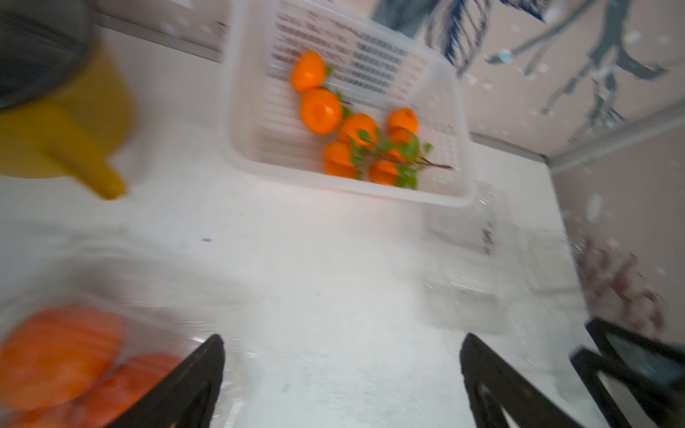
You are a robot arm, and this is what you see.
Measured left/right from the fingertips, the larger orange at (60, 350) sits 21.2 cm left.
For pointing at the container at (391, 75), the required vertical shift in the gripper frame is up.
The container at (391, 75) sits 44.7 cm from the gripper's fingertips.
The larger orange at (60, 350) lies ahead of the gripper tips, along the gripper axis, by 5.5 cm.
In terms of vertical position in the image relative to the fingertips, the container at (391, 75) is further up.
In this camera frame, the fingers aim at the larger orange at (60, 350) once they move down.
